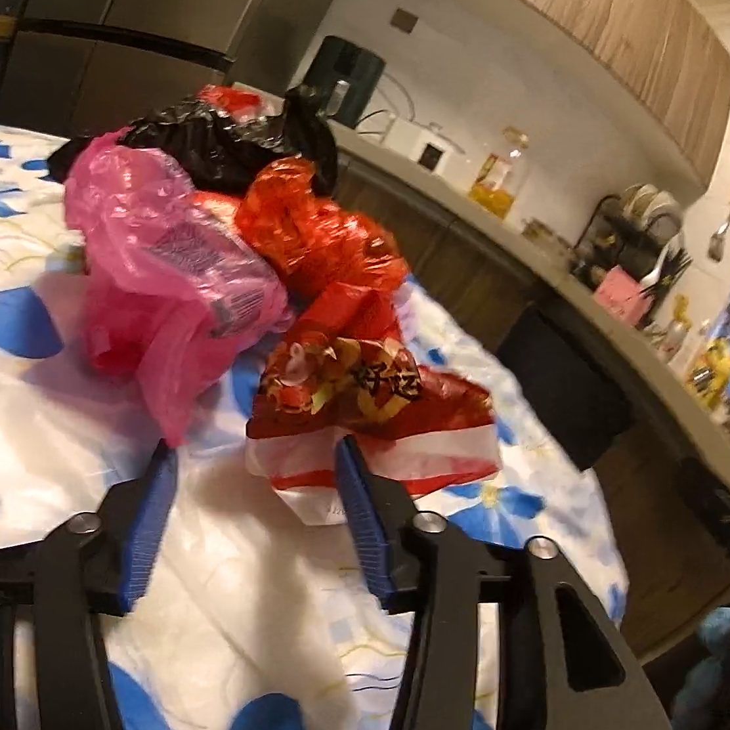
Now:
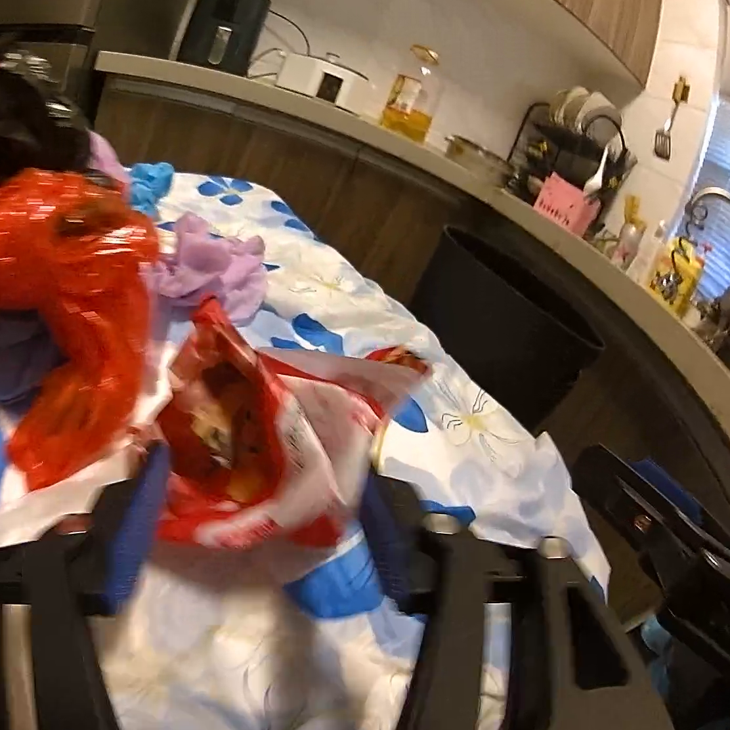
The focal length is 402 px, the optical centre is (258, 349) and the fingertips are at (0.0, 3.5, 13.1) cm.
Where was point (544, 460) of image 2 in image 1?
[587, 487]
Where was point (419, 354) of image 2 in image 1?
[506, 396]
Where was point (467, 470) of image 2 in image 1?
[538, 478]
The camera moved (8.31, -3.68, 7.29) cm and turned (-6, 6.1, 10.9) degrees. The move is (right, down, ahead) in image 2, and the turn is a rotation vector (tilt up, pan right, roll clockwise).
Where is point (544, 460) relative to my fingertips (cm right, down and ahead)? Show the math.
In image 1: (587, 487)
Lens distortion: large, but it has little effect on this depth
Corrected for the turn = (587, 487) rotated by (6, -6.1, -10.9) degrees = (529, 379)
Shift in y = 379 - 460 = -81 px
Pixels from centre = 379 - 349 = 30 px
Depth = (focal length * move down - pixels from centre * move ahead) / shift = (402 * (-3.68) - 30 * 7.29) / (-81) = (-1479.36 - 218.7) / (-81) = -1698.06 / (-81) = 21.0 cm
Right of the camera ~ 19.1 cm
Down from the camera ~ 7.4 cm
From the fingertips = (right, down, depth) - fingertips = (19.1, 7.4, 21.0) - (0.0, 3.5, 13.1) = (19.1, 3.9, 7.9) cm
Between the fingers? no
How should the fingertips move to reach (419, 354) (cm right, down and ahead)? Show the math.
In image 1: (506, 396)
Lens distortion: large, but it has little effect on this depth
Corrected for the turn = (506, 396) rotated by (6, -6.1, -10.9) degrees = (451, 311)
Shift in y = 311 - 354 = -43 px
Pixels from centre = 311 - 349 = -38 px
Depth = (focal length * move down - pixels from centre * move ahead) / shift = (402 * (-3.68) - (-38) * 7.29) / (-43) = (-1479.36 - (-277.02)) / (-43) = -1202.34 / (-43) = 28.0 cm
Right of the camera ~ 11.9 cm
Down from the camera ~ 0.4 cm
From the fingertips = (right, down, depth) - fingertips = (11.9, 0.4, 28.0) - (0.0, 3.5, 13.1) = (11.9, -3.1, 14.9) cm
Between the fingers? no
